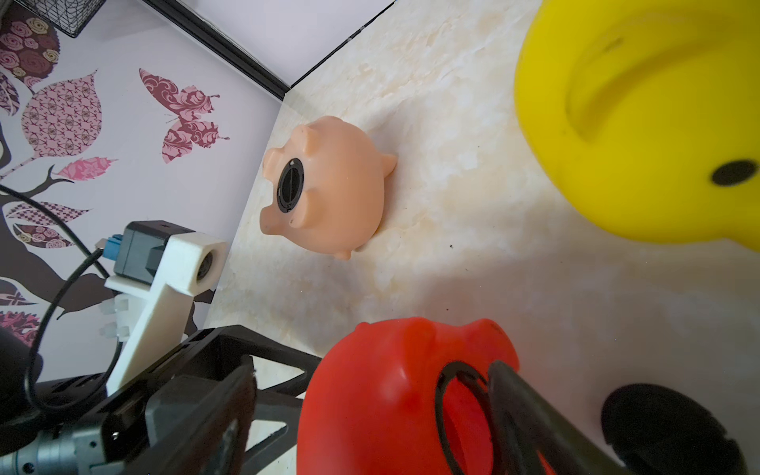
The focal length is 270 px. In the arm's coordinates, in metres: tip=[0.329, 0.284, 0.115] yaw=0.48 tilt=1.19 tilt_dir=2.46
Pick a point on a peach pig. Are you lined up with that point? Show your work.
Peach pig: at (329, 189)
Going straight down, the gripper lands at: (494, 392)
Gap right in the image: about -0.061 m
Gap up in the image: about 0.124 m
Image right, in the arm's axes = (cos(yaw), sin(yaw)) = (cos(0.48), sin(0.48)) = (0.887, 0.462)
Image up, in the arm's axes = (-sin(yaw), cos(yaw)) = (-0.462, 0.887)
Move = gap right * image right + gap up * image up = -0.061 * (0.887, 0.462) + 0.124 * (-0.462, 0.887) = (-0.111, 0.082) m
Goal = tip + move = (0.329, 0.284) + (-0.111, 0.082) = (0.218, 0.366) m
Length of the move = sqrt((-0.111)^2 + 0.082^2) = 0.138 m
Lined up (within 0.02 m)? 0.138 >= 0.02, so no
